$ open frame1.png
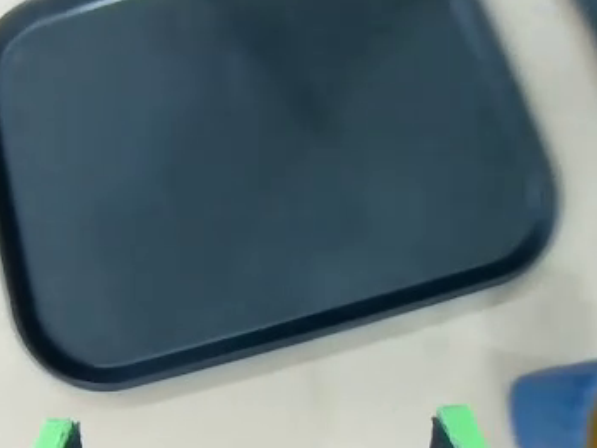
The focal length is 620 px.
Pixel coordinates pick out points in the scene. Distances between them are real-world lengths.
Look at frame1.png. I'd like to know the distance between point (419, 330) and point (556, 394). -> roughly 9.7 centimetres
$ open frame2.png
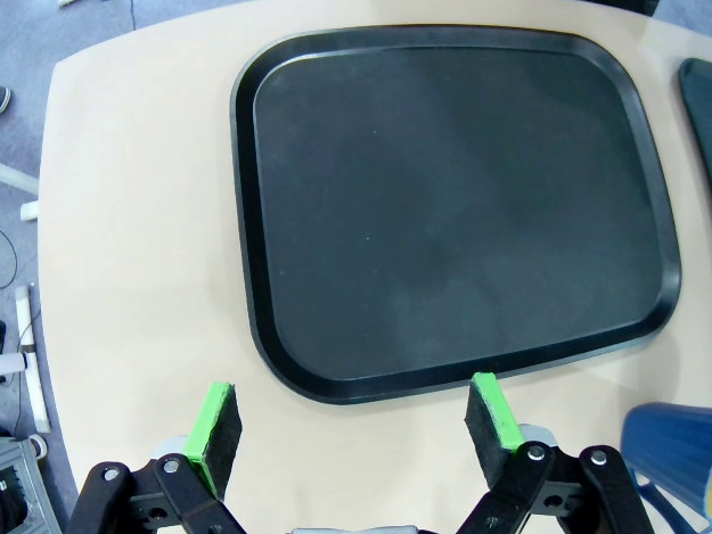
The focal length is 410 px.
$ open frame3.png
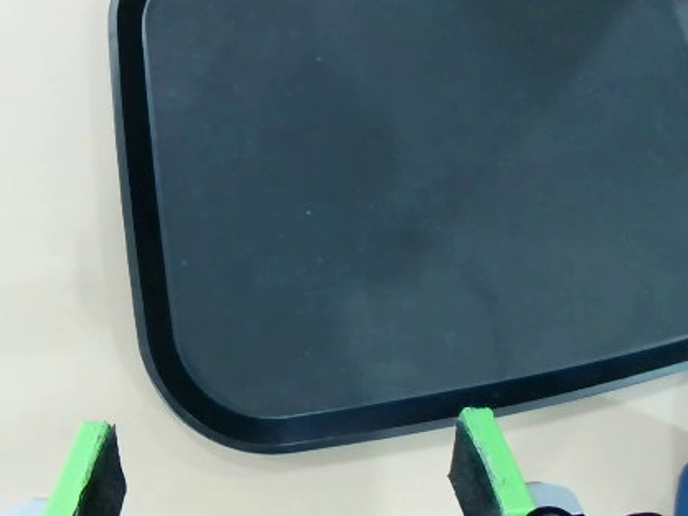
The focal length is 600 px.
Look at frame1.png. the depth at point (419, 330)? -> roughly 35.9 centimetres
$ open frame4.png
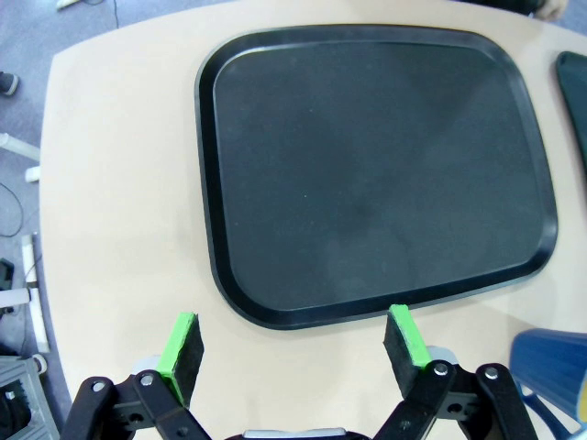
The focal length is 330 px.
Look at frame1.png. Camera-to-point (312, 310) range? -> roughly 35.6 centimetres
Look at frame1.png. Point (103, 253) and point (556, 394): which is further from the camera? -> point (103, 253)
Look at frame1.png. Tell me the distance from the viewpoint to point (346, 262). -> roughly 36.2 centimetres
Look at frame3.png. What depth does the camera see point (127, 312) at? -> roughly 25.9 centimetres
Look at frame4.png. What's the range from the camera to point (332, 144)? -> roughly 27.5 centimetres
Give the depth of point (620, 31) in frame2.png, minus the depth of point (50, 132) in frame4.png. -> 4.3 centimetres
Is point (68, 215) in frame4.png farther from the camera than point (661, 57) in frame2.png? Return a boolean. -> false
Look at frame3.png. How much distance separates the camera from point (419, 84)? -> roughly 28.5 centimetres
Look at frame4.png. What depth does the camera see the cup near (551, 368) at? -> roughly 20.4 centimetres
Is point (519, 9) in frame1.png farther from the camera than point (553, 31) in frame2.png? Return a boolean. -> true
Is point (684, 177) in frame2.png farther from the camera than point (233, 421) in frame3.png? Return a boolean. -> true
